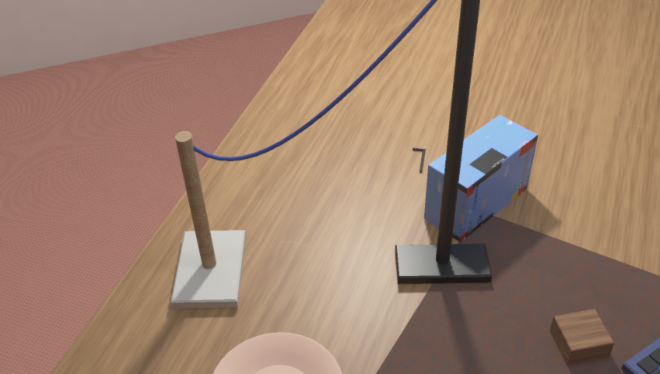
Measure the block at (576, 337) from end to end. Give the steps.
Real size ≈ 5.7 cm
Opposite edges: (555, 341), (607, 332)
Size in pixels = √((607 − 555)² + (341 − 332)²) = 53 px
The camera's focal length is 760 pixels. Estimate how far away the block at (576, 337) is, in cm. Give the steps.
Depth = focal length × real size ÷ size in pixels = 760 × 5.7 ÷ 53 = 81.7 cm
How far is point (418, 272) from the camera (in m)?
0.926
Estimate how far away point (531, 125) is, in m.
1.152
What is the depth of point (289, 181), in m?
1.076
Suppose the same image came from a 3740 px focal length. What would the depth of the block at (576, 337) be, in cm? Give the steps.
Depth = focal length × real size ÷ size in pixels = 3740 × 5.7 ÷ 53 = 402.2 cm
